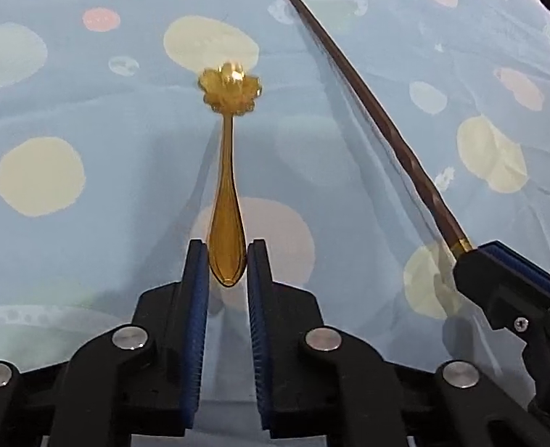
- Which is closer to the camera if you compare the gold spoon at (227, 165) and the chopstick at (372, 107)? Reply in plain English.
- The gold spoon is closer.
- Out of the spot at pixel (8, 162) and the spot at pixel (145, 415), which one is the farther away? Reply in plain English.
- It would be the spot at pixel (8, 162).
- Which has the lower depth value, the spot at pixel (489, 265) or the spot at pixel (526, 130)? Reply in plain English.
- The spot at pixel (489, 265), by the look of it.
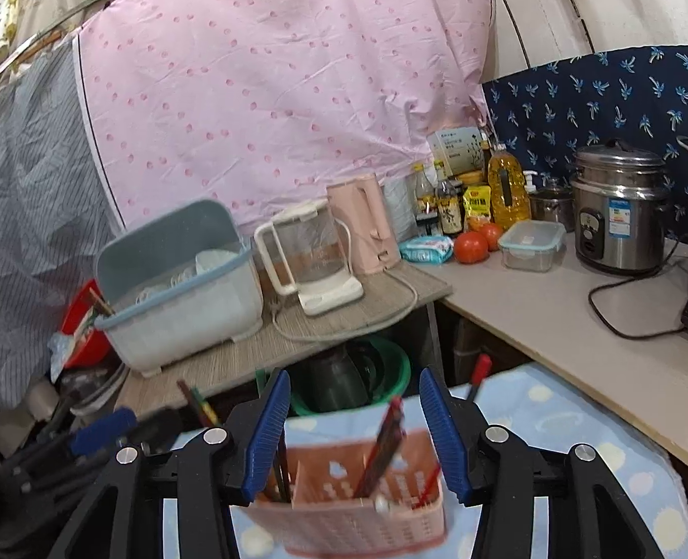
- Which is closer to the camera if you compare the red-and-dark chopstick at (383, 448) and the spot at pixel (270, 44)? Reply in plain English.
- The red-and-dark chopstick at (383, 448) is closer.
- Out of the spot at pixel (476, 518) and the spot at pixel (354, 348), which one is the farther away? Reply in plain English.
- It would be the spot at pixel (354, 348).
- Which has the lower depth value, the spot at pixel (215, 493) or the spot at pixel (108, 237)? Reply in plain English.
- The spot at pixel (215, 493), by the look of it.
